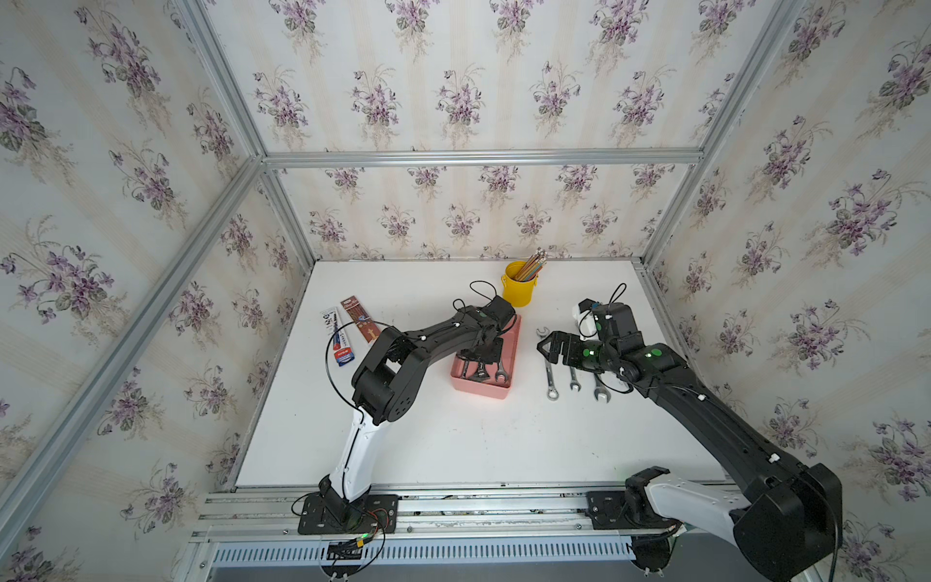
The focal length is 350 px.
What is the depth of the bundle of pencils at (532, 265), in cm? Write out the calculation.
Actual size ~ 11.3 cm
Opposite edges: (522, 281), (543, 249)
Size in the image = sqrt((543 - 522)**2 + (281 - 249)**2) = 38 px
Distance = focal length * actual size / size in the image = 350 * 11.3 / 38 = 104.1 cm
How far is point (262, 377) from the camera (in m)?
0.984
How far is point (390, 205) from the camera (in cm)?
110.9
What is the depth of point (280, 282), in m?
1.093
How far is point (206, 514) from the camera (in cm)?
76.0
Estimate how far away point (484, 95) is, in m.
0.873
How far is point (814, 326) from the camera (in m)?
0.700
